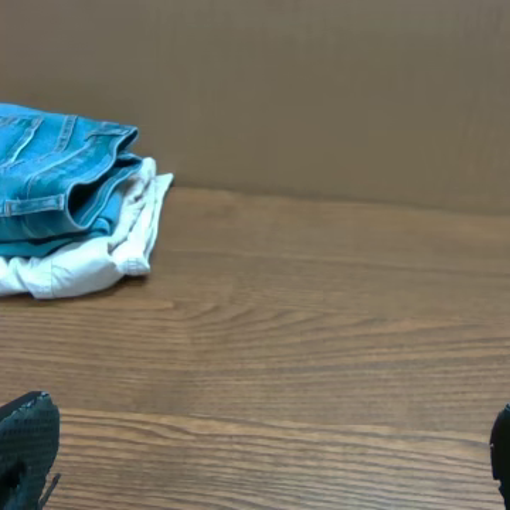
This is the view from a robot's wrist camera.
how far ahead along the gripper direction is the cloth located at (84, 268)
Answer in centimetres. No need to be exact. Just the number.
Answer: 26
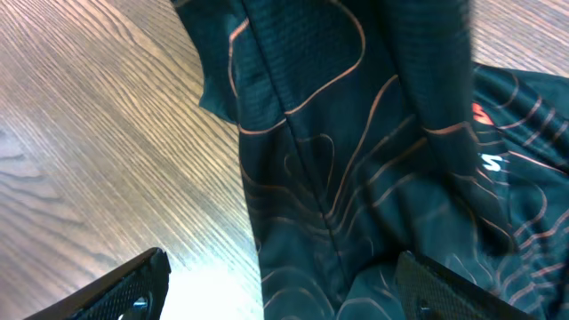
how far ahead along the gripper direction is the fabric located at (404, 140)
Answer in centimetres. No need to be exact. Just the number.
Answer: 11
